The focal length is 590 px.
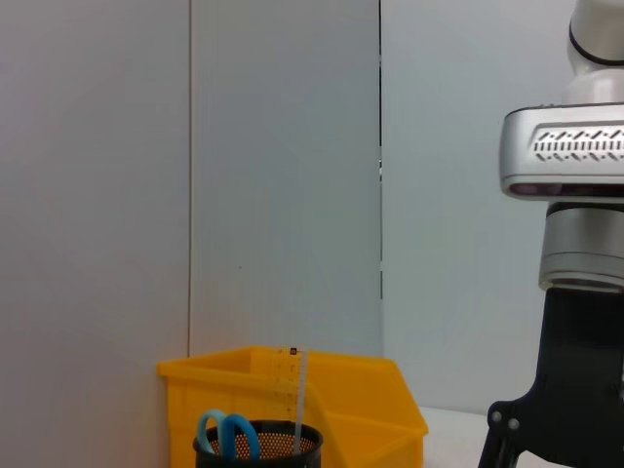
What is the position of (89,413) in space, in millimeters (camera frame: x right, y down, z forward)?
(-183, 150, 507)

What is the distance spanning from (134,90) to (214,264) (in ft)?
0.642

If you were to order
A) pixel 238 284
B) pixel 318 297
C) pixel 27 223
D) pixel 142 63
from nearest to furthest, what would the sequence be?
pixel 27 223 → pixel 142 63 → pixel 238 284 → pixel 318 297

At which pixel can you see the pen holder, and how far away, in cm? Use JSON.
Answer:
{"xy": [258, 450], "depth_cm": 34.5}

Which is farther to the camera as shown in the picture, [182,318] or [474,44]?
[474,44]

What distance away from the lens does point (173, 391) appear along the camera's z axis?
56.4cm

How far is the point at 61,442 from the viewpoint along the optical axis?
0.486m

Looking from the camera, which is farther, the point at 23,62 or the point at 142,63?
the point at 142,63

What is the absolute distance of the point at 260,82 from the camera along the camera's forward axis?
0.707m

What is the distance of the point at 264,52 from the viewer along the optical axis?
715 mm

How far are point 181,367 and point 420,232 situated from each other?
18.81 inches

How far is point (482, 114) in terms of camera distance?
2.833 feet

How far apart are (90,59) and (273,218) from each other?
0.285m

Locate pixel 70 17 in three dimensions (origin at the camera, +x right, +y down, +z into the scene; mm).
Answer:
(-195, -183, 500)

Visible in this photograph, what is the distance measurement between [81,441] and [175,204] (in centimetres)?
23.0

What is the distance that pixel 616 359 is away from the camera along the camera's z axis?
0.319 meters

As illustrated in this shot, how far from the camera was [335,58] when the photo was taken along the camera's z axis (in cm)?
84.6

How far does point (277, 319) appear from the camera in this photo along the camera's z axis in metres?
0.725
